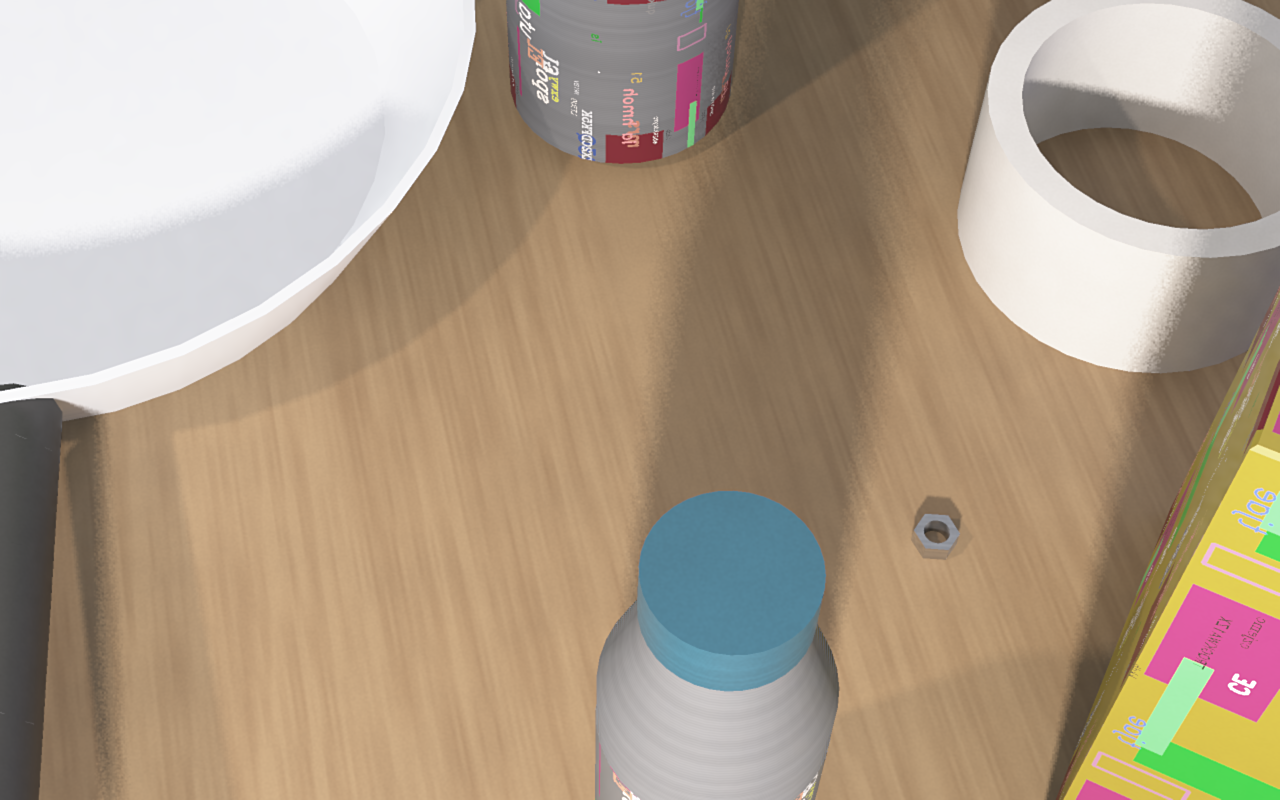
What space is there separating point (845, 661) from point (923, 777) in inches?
1.29

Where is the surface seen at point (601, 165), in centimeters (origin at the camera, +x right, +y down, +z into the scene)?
(-1.1, -6.5, 53.0)

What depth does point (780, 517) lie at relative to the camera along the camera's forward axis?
1.027ft

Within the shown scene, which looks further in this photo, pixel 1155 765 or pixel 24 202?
pixel 24 202

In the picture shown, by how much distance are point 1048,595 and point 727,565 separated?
17.3 cm

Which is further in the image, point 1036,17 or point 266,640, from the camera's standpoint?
point 1036,17

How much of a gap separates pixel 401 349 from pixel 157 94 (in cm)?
11.1

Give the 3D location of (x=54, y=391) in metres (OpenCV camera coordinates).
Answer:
(-0.131, -0.002, 0.430)

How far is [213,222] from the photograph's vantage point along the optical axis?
20.10 inches

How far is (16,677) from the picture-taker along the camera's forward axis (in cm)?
37.9

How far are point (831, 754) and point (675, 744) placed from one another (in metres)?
0.119

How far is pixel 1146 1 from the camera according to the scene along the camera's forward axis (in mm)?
503

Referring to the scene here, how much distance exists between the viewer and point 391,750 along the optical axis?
432 mm

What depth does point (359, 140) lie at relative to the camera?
0.528 meters

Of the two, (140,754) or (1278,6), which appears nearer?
(140,754)

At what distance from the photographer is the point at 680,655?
0.304 metres

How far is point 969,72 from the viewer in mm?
553
